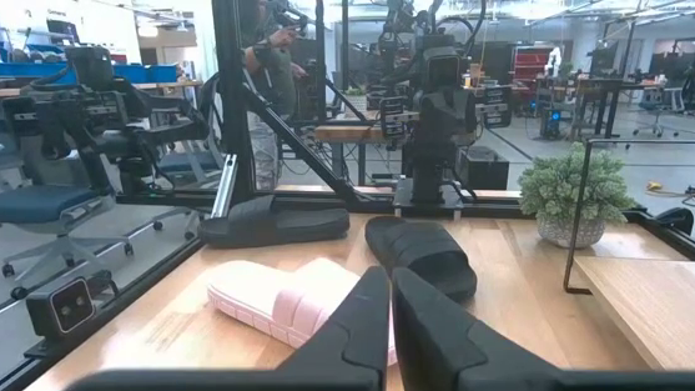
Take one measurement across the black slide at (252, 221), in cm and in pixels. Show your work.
Physical size ~ 23.0 cm
Endpoints: (199, 227), (347, 212)
Size in the image = sqrt((347 - 199)**2 + (227 - 212)**2) = 149 px
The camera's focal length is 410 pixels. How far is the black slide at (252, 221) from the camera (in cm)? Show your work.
Depth = focal length * physical size / size in the image = 410 * 23.0 / 149 = 63.3 cm
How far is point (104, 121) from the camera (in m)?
0.720
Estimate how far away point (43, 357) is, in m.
0.369
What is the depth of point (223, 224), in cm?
62.1
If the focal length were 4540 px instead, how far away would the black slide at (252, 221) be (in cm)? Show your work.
Depth = focal length * physical size / size in the image = 4540 * 23.0 / 149 = 700.8 cm
